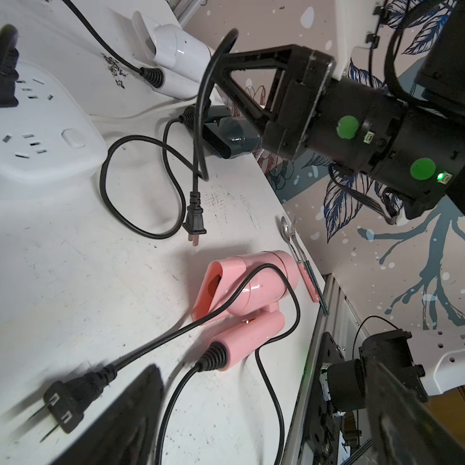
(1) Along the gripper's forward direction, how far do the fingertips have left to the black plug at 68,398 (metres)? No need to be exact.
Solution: Around 0.03 metres to go.
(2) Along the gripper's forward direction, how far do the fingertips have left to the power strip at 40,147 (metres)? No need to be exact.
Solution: Around 0.14 metres to go.
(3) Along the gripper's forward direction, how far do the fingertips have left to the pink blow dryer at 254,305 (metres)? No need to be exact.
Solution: Around 0.17 metres to go.
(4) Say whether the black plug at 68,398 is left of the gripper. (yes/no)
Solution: yes
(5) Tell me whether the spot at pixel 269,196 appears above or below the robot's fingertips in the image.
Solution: In the image, the spot at pixel 269,196 is above the robot's fingertips.
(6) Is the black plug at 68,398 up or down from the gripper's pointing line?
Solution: In the tool frame, pointing straight at the black plug at 68,398 requires the gripper to move down.
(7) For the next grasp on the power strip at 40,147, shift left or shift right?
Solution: Left, that's it.
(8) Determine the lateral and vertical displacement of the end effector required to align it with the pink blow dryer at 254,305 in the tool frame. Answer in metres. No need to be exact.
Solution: Shift 0.01 metres to the left and 0.12 metres down.
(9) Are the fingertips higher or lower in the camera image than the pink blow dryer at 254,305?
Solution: The fingertips are lower in the camera image.
